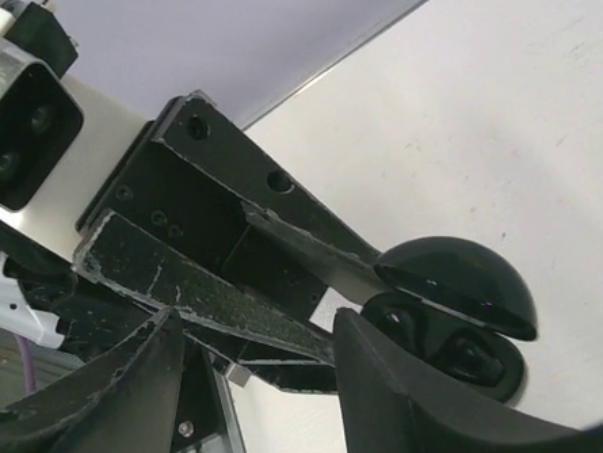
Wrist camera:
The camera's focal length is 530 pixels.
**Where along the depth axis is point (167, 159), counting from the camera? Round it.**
I'd say 0.18 m.

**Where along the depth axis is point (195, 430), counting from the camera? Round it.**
I'd say 0.46 m.

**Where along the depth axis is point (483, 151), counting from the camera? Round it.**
I'd say 0.47 m.

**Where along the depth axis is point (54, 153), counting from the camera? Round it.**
I'd say 0.17 m.

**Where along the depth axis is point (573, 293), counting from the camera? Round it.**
I'd say 0.38 m.

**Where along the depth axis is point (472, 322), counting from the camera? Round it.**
I'd say 0.14 m.

